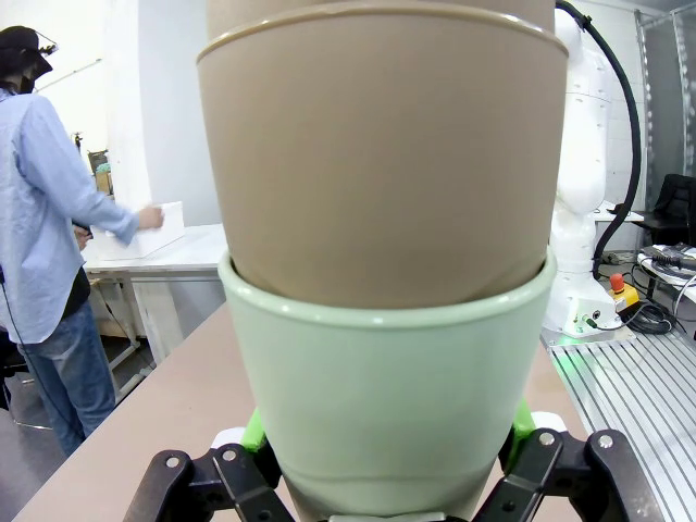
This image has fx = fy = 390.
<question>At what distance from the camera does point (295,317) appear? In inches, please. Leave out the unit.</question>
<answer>2.6</answer>
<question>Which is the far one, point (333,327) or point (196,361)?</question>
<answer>point (196,361)</answer>
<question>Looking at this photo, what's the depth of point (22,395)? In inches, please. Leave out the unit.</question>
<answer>72.3</answer>
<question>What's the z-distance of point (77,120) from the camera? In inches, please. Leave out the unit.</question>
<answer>115.8</answer>
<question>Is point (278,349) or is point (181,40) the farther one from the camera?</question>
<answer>point (181,40)</answer>
